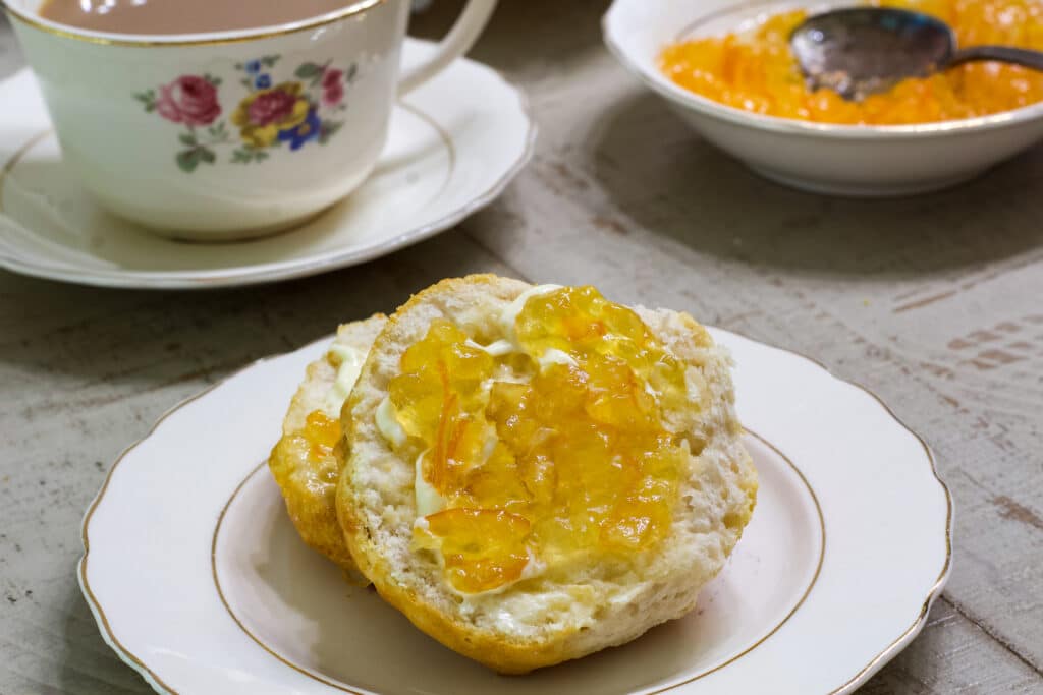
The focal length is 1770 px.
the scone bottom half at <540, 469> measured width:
7.0 cm
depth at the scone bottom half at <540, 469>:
30.3 cm
